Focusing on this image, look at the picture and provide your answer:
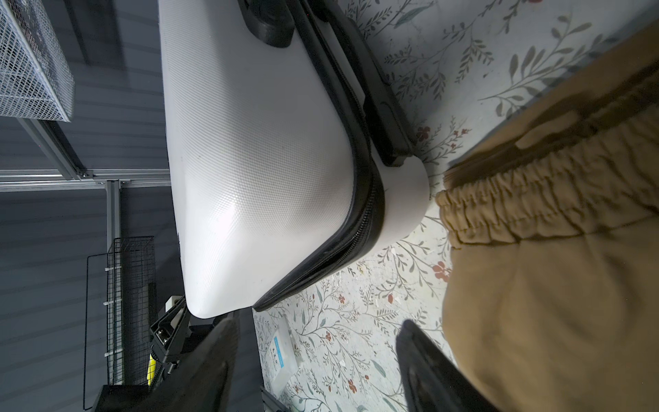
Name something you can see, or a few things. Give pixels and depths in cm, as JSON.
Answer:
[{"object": "luggage", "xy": [256, 160], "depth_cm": 11.0}]

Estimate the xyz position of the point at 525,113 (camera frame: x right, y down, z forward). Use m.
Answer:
(0.137, -0.054, 0.152)

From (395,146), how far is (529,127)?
0.278ft

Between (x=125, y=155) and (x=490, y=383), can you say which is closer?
(x=490, y=383)

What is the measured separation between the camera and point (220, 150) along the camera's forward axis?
109 millimetres

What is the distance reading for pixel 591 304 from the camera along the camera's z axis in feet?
0.372

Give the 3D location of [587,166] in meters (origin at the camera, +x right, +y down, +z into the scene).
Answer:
(0.131, -0.016, 0.112)

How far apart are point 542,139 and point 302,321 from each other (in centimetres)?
46.7

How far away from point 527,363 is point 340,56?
233mm

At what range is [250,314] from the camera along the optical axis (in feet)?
2.742

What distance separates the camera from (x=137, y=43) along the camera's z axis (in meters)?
0.441

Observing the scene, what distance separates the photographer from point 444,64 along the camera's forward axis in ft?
0.675

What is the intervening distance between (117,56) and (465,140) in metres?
0.615

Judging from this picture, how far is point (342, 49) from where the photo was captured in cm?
20.6

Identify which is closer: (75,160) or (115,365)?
(115,365)

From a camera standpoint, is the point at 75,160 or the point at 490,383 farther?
the point at 75,160

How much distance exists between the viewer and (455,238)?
16.9 centimetres

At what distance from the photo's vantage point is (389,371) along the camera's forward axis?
288mm
